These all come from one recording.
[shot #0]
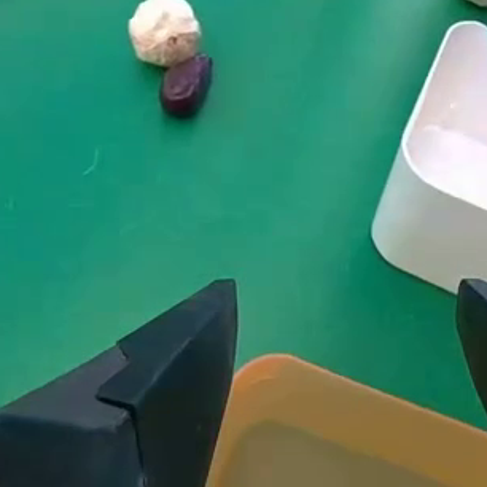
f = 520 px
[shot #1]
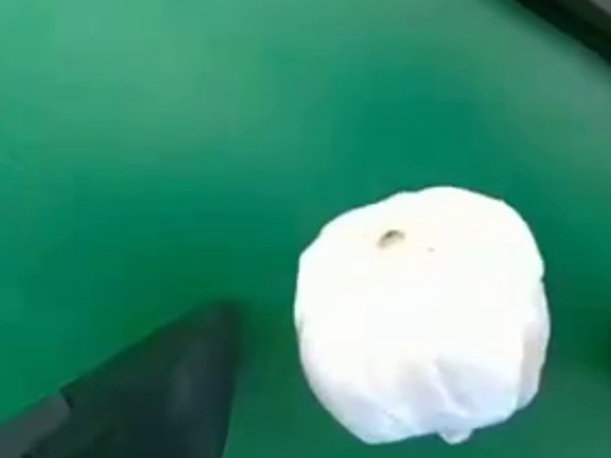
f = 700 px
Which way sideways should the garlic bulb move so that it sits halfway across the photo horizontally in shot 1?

left

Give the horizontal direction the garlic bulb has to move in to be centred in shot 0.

right

